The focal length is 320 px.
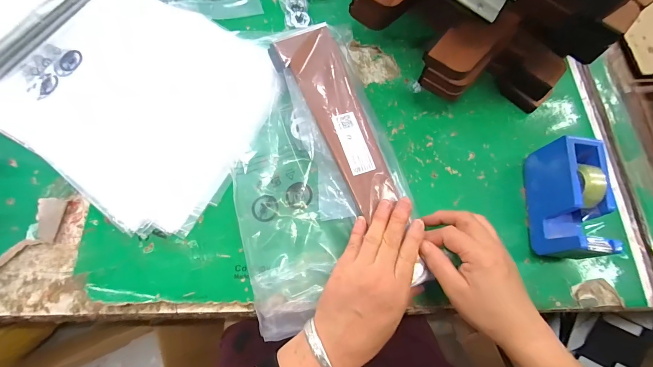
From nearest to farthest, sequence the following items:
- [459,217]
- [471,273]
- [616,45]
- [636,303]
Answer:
[471,273] → [459,217] → [636,303] → [616,45]

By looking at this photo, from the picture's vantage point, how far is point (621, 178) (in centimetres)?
42.8

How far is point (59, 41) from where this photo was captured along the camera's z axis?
458mm

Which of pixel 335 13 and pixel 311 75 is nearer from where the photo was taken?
pixel 311 75

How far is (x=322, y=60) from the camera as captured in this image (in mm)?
424

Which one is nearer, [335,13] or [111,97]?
[111,97]

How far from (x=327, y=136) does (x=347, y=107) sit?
0.144 feet

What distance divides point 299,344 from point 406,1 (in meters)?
0.421

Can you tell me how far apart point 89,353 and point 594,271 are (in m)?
1.213

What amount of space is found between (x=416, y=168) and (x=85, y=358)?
3.508 ft

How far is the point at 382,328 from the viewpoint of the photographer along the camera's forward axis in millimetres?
299

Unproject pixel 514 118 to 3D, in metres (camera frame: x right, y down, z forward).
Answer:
(0.267, -0.093, 0.456)

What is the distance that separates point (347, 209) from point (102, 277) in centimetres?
29.1

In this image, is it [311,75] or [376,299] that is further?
[311,75]

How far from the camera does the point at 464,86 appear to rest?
0.387 metres

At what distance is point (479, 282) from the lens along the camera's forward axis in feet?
0.954

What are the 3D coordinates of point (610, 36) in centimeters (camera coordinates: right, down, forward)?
(29.4, -15.2, 33.2)

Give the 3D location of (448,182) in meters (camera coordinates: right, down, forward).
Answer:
(0.161, -0.001, 0.421)

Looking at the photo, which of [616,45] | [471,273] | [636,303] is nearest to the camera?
[471,273]

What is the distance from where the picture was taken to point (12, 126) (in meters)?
0.426

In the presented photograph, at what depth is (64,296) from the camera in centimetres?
36.6

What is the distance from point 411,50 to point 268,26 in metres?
0.225

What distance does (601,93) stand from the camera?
1.529 feet
